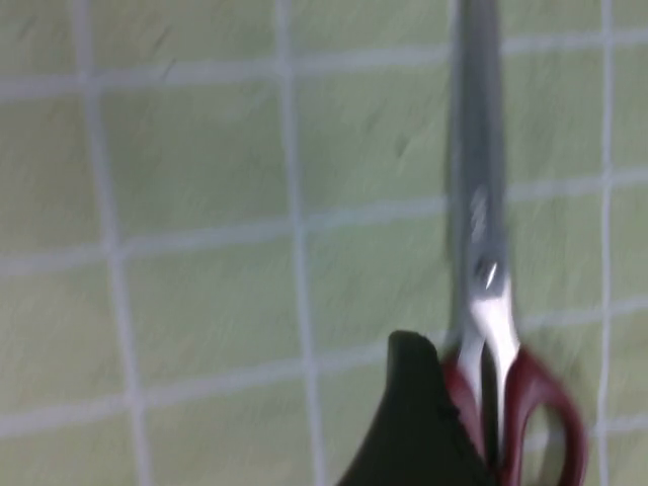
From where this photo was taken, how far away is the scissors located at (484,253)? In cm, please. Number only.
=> 17.8
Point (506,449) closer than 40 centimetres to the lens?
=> Yes
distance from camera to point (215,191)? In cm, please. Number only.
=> 15.8
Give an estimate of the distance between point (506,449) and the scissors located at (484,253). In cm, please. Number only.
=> 6.3
